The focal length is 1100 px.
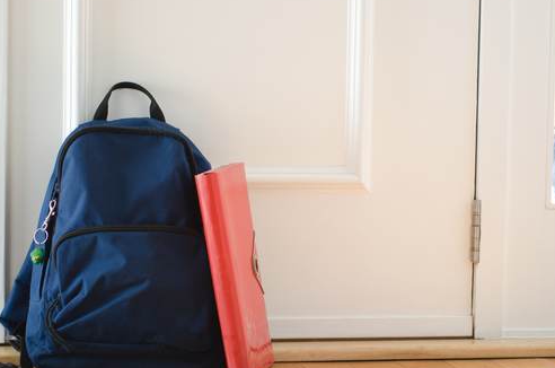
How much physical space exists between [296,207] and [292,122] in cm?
16

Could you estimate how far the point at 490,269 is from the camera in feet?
7.21

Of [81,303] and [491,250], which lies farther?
[491,250]

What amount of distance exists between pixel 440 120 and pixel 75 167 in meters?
0.74

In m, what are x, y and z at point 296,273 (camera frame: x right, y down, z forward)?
(0.04, 0.17, 2.12)

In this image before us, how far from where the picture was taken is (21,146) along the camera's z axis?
6.60 feet

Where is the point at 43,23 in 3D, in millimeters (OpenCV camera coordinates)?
(-425, -292, 2000)

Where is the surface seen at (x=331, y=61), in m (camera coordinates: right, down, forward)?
(0.10, -0.24, 2.13)

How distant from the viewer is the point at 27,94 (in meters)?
2.00

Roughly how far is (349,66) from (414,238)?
1.19 feet

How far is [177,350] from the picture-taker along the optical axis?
6.10 ft

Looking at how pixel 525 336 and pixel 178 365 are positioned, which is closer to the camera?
pixel 178 365

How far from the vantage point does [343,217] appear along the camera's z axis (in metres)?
2.14

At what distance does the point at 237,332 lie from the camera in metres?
1.83

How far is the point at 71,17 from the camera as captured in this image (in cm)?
200

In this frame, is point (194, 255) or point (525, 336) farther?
point (525, 336)

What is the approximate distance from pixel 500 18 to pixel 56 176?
924 millimetres

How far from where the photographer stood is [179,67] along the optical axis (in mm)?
2059

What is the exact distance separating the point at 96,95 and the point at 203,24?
0.24 metres

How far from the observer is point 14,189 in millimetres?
2014

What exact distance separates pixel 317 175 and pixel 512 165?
41cm
